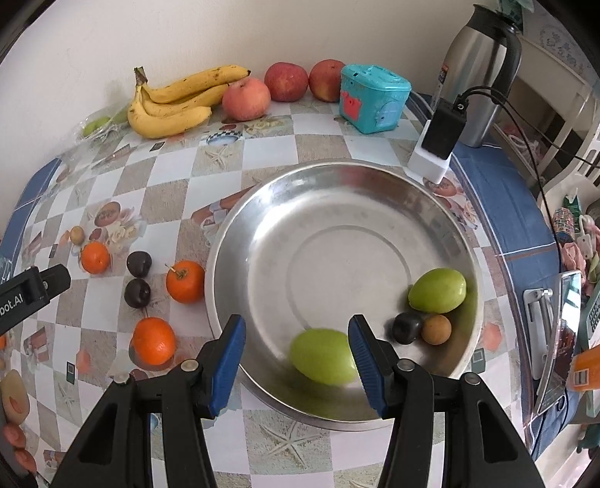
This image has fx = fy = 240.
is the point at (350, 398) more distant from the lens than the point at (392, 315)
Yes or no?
no
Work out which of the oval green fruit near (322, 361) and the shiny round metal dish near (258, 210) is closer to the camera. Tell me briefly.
The oval green fruit, it seems.
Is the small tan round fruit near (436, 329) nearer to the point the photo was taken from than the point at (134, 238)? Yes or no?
yes
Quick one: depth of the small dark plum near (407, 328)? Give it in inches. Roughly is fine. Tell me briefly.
Its depth is about 6 in.
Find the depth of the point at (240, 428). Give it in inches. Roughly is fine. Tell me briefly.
Depth: 6 in.
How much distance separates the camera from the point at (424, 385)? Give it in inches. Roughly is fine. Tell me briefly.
Somewhere near 2 in.
